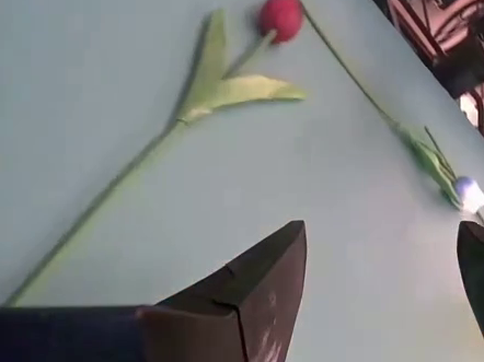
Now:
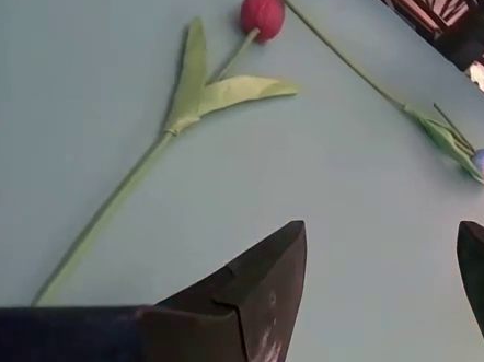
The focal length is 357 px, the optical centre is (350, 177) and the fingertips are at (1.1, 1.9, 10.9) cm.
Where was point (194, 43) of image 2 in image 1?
[214, 35]
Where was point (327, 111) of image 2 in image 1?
[329, 120]
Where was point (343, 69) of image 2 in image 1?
[346, 81]
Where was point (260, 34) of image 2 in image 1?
[277, 35]
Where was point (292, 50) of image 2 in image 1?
[303, 56]
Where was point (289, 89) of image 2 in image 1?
[298, 93]
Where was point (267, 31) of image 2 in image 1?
[284, 33]
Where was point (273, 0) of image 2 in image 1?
[293, 4]
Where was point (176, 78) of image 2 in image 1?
[192, 69]
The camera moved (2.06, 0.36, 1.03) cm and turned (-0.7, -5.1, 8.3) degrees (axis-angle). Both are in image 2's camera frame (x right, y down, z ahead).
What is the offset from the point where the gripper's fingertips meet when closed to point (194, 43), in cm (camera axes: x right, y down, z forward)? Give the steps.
In image 1: (214, 35)
Lens distortion: small
Corrected for the turn = (214, 35) rotated by (0.7, 5.1, -8.3) degrees = (230, 53)
Shift in x = 230 - 194 = 36 px
Pixels from centre = 230 - 350 = -120 px
Depth = (focal length × move right - pixels from centre × move ahead) / shift = (357 × 2.06 - (-120) × 1.03) / 36 = (735.42 - (-123.6)) / 36 = 859.02 / 36 = 23.9 cm
Right of the camera ≈ -10.6 cm
Down from the camera ≈ -9.1 cm
Offset = (right, down, depth) - fingertips = (-10.6, -9.1, 23.9) - (1.1, 1.9, 10.9) = (-11.7, -11.0, 13.0) cm
Between the fingers? no
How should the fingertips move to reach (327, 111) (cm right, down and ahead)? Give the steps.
In image 1: (329, 120)
Lens distortion: small
Corrected for the turn = (329, 120) rotated by (0.7, 5.1, -8.3) degrees = (352, 117)
Shift in x = 352 - 327 = 25 px
Pixels from centre = 352 - 350 = 2 px
Depth = (focal length × move right - pixels from centre × move ahead) / shift = (357 × 2.06 - 2 × 1.03) / 25 = (735.42 - 2.06) / 25 = 733.36 / 25 = 29.3 cm
Right of the camera = (x - centre x) × depth / focal length = (327 - 350) × 29.3 / 357 = -1.9 cm
Down from the camera = (y - centre y) × depth / focal length = (111 - 177) × 29.3 / 357 = -5.4 cm
Offset = (right, down, depth) - fingertips = (-1.9, -5.4, 29.3) - (1.1, 1.9, 10.9) = (-3.0, -7.3, 18.4) cm
Between the fingers? no
